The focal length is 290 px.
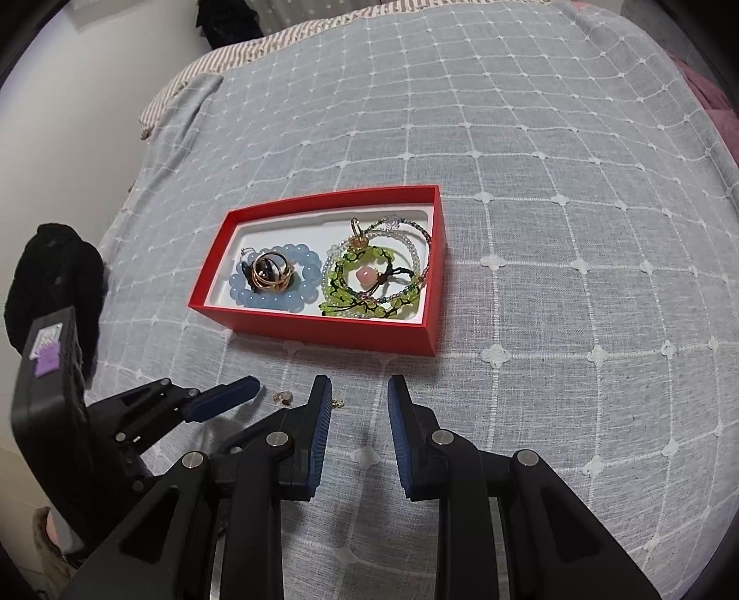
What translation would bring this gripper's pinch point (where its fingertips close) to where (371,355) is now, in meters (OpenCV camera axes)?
(0.006, -0.007, 0.061)

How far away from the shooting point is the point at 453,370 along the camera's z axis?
16.5 cm

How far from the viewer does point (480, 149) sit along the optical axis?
247mm

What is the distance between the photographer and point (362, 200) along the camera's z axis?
0.184 metres

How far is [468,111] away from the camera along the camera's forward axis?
29.2cm

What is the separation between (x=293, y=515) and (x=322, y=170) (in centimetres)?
33.9

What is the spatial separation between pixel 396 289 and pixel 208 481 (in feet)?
0.435

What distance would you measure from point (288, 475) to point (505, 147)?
33.1 cm

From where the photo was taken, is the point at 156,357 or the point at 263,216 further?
the point at 156,357

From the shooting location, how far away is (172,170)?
560mm

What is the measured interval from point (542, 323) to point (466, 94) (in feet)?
1.255

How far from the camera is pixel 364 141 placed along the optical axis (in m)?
0.308

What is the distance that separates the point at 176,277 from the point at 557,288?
408 mm

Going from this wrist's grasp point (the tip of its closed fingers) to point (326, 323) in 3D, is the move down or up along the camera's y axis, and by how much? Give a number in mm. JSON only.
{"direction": "up", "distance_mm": 30}

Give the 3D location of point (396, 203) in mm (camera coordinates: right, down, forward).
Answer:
(24, -72, 179)

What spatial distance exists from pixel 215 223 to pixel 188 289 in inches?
4.16

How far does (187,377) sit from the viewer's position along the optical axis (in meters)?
0.232

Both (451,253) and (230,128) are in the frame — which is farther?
(230,128)

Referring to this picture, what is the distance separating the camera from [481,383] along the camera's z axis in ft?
0.507

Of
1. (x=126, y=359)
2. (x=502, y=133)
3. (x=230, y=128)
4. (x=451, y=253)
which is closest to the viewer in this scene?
(x=451, y=253)

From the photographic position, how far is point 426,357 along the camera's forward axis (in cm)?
17.6

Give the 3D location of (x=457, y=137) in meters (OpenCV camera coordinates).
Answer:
(0.110, -0.200, 0.267)

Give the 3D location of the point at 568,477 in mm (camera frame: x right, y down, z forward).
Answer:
(119, 95, 108)

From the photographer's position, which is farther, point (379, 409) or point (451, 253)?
point (451, 253)

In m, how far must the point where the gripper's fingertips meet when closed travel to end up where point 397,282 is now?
0.066

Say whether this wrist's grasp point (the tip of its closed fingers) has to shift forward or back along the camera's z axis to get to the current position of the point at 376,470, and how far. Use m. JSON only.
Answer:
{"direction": "forward", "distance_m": 0.023}

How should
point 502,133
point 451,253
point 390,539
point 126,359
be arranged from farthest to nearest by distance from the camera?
point 126,359
point 502,133
point 451,253
point 390,539
